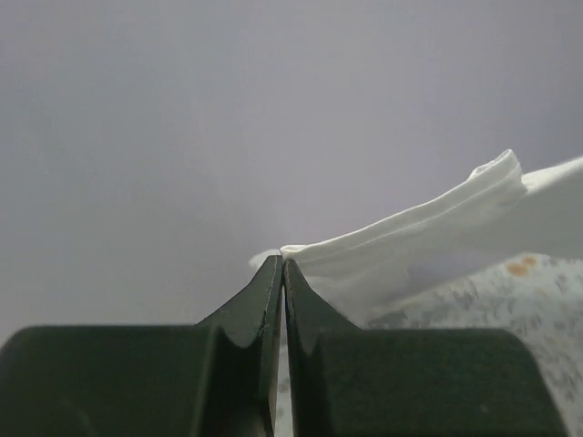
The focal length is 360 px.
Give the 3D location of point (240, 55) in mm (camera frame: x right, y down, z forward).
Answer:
(-53, -200, 427)

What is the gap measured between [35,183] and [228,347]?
1.581ft

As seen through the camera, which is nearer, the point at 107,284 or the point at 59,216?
the point at 59,216

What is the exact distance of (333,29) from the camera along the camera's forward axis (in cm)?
44.7

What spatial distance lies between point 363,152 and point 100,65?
368 millimetres

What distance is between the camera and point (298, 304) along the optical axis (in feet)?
0.30

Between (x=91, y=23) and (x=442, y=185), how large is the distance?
568 mm

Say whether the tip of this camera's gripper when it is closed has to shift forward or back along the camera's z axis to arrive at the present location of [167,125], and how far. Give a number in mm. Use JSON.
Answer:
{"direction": "forward", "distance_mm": 291}

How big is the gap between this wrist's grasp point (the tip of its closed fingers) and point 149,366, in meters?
0.12

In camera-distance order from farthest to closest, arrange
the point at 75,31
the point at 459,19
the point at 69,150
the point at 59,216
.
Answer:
1. the point at 459,19
2. the point at 59,216
3. the point at 69,150
4. the point at 75,31

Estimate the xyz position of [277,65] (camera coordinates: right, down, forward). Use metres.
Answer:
(-0.009, -0.197, 0.447)

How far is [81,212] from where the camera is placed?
453 mm

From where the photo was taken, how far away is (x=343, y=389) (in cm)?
3.0

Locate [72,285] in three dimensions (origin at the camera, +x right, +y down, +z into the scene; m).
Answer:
(-0.296, 0.089, 0.494)

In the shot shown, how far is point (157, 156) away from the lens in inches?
17.84

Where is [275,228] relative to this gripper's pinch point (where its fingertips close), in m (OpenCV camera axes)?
(-0.013, -0.008, 0.417)

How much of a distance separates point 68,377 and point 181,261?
52.9cm

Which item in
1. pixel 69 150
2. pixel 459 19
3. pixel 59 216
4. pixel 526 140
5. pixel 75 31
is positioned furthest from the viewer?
pixel 526 140

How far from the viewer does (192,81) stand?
425 mm

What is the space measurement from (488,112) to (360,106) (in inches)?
9.64

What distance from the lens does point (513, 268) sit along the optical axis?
29.49 inches

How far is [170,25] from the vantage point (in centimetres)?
38.9

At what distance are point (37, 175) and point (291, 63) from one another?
33.6 cm

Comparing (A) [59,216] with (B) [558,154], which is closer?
(A) [59,216]

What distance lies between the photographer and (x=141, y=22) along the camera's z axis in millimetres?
379

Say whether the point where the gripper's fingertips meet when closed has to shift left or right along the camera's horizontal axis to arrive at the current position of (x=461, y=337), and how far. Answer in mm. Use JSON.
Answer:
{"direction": "right", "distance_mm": 18}

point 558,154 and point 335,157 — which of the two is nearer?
point 335,157
